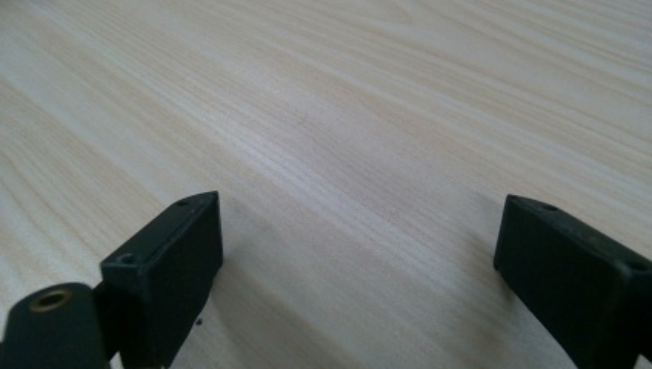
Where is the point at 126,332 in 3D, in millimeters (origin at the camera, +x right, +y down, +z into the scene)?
(-33, 25, 55)

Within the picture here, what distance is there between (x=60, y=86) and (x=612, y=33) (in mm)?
244

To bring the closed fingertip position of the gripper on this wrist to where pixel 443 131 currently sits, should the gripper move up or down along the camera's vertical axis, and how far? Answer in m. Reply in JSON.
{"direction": "up", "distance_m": 0.027}

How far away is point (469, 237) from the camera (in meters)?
0.108

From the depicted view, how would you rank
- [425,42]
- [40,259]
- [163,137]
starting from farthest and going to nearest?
[425,42] → [163,137] → [40,259]

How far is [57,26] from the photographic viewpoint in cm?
15.6

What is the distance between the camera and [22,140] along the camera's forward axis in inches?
4.93

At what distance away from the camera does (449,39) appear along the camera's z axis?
0.494 feet

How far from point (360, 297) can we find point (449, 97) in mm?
87

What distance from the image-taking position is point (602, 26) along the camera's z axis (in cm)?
15.4

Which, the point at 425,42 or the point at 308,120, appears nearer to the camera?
the point at 308,120

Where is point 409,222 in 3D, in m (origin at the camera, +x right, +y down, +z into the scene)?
(0.028, 0.012, 0.110)

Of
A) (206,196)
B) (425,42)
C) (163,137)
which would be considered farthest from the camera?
(425,42)

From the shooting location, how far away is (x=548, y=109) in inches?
5.19

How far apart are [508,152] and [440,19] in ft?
0.250

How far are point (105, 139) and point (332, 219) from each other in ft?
0.300

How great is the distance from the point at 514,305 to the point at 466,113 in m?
0.072

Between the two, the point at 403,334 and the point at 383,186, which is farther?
the point at 383,186

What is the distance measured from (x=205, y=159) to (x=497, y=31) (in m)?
0.141

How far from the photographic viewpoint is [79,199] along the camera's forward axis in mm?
114

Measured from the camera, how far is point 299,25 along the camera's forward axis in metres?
0.155

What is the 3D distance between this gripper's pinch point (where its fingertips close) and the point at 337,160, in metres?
0.018

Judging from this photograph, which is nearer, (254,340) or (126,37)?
(254,340)

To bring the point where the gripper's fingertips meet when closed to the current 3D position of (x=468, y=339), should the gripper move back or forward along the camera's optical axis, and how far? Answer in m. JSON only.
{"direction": "back", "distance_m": 0.019}

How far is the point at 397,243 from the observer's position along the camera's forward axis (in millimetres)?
107

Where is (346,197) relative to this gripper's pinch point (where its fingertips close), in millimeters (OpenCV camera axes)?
(-2, -2, 2)

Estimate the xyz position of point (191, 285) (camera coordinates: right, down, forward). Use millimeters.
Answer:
(-27, 21, 68)
